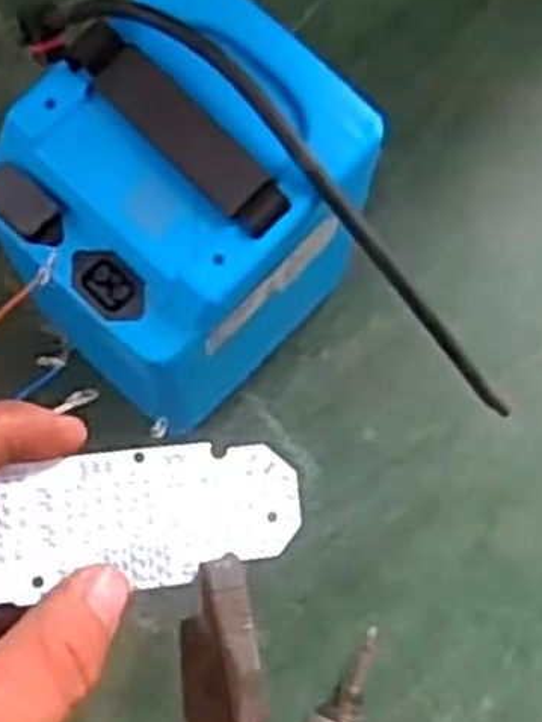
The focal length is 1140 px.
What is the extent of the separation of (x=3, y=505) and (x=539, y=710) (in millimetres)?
586

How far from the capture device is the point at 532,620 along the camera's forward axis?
0.800m

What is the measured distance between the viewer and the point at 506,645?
79.9cm

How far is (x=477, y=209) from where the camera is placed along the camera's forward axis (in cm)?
87.9

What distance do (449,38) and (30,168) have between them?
0.426 m

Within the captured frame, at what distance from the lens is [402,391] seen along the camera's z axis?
2.709 ft

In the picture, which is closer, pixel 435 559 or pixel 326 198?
pixel 326 198

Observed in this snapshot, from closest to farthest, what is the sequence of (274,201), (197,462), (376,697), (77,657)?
(77,657)
(197,462)
(274,201)
(376,697)

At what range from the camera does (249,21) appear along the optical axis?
609 millimetres

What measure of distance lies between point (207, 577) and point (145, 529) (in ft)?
0.069

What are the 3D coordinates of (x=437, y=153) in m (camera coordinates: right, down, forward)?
(0.128, -0.161, 0.884)

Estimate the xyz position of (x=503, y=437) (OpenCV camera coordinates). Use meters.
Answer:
(0.168, 0.055, 0.839)

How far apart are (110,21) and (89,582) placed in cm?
37.9

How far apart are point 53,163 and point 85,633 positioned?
360 mm

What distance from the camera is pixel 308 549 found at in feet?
2.726

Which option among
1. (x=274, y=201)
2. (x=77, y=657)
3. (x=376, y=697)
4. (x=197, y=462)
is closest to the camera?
(x=77, y=657)

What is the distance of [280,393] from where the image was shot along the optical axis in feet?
2.749

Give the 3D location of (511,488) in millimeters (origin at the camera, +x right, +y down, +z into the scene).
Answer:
(172, 91, 832)

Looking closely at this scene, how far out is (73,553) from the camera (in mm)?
304

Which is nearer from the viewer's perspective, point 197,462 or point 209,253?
point 197,462

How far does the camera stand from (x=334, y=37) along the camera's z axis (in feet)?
2.917

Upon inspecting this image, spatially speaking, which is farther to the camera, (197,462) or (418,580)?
(418,580)

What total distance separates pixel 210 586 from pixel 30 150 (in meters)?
0.348
